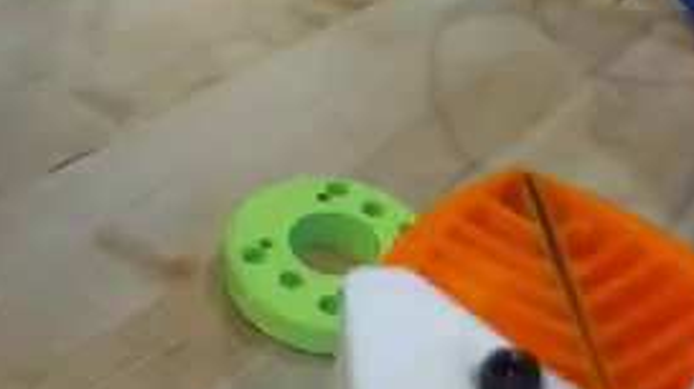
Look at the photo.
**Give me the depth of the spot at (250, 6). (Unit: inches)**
Roughly 22.1 inches from the viewpoint.

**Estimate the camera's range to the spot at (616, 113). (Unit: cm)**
I'd estimate 52.9 centimetres.

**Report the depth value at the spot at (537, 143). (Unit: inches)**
The spot at (537, 143) sits about 19.4 inches away.

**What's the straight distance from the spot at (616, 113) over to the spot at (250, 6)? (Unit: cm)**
That's roughly 22.5 centimetres.

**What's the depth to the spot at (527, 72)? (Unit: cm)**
Depth: 54.9 centimetres.

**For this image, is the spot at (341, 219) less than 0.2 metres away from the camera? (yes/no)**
No

